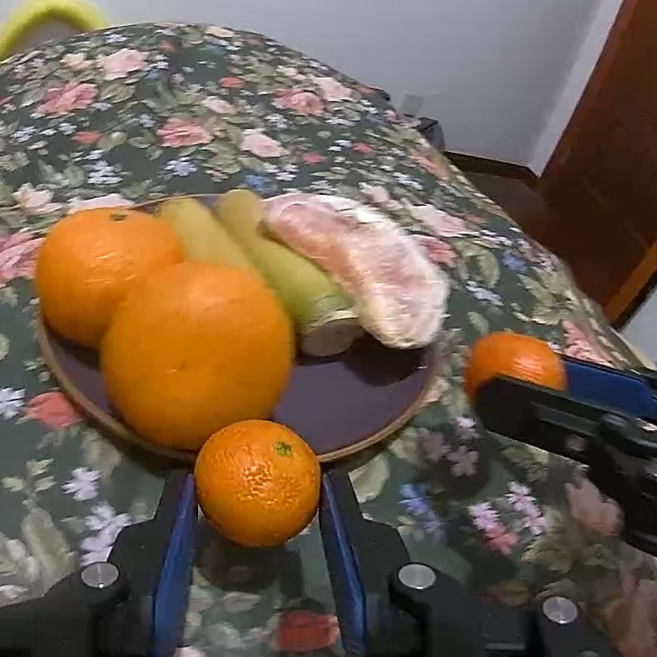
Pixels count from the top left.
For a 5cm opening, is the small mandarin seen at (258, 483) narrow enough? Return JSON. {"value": true}
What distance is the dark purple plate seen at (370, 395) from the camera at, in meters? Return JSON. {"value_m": 0.208}
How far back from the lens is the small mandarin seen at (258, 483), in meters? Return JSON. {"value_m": 0.110}
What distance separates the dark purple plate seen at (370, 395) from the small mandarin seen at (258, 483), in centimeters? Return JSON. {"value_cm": 11.0}
